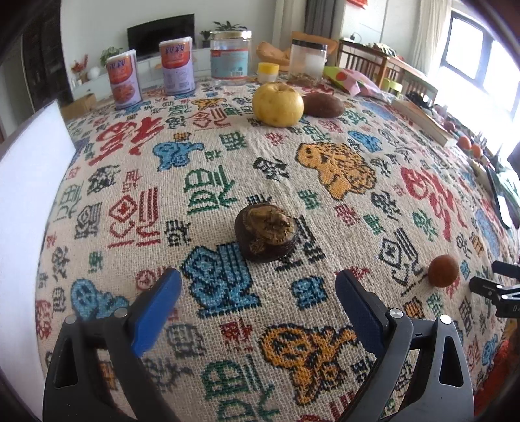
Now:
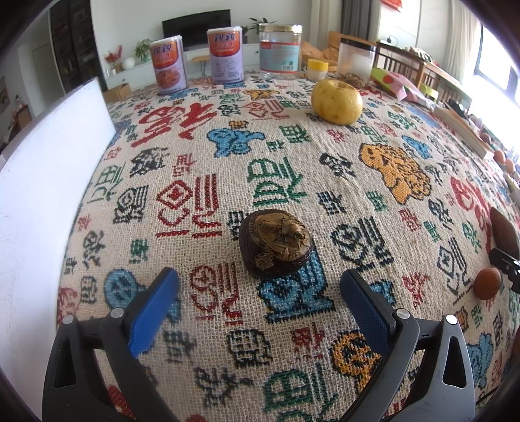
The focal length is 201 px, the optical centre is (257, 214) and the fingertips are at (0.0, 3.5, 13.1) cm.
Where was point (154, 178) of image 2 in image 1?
[107, 195]
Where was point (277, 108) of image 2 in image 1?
[220, 117]
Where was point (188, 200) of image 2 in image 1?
[134, 213]
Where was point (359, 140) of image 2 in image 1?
[299, 140]
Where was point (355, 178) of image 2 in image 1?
[288, 179]
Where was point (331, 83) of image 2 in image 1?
[271, 87]
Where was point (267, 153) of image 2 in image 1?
[204, 163]
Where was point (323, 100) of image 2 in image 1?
[261, 104]
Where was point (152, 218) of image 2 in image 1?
[105, 232]
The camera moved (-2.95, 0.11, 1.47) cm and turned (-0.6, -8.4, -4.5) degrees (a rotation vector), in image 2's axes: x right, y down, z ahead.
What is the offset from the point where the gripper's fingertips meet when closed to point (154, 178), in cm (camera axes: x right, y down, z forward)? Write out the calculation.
Same point in image 1: (107, 195)
Lens distortion: too large to triangulate
Depth by eye ≈ 16.4 cm
Right of the camera ≈ -9.4 cm
Down from the camera ≈ -3.3 cm
Offset = (right, down, depth) - fingertips = (-9.4, -3.3, 16.4) - (0.0, 3.5, 13.1) = (-9.4, -6.8, 3.3) cm
Between the fingers? no
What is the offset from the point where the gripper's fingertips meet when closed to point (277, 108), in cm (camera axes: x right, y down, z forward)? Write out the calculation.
Same point in image 1: (220, 117)
Lens distortion: too large to triangulate
Depth by eye ≈ 24.2 cm
Right of the camera ≈ 2.7 cm
Down from the camera ≈ -14.2 cm
Offset = (right, down, depth) - fingertips = (2.7, -14.2, 24.2) - (0.0, 3.5, 13.1) = (2.7, -17.7, 11.1) cm
Between the fingers? no
